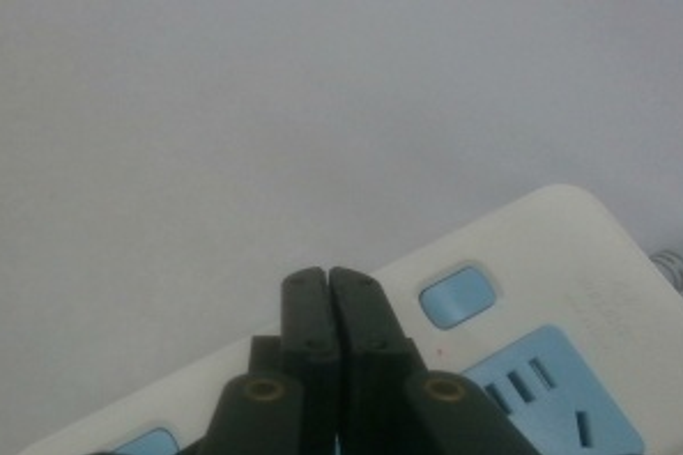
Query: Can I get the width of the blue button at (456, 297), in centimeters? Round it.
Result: approximately 1 cm
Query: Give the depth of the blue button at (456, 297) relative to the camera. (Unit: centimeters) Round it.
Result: approximately 12 cm
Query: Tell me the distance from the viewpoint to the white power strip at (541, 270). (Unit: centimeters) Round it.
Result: approximately 13 cm
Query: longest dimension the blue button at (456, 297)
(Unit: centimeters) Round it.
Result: approximately 2 cm
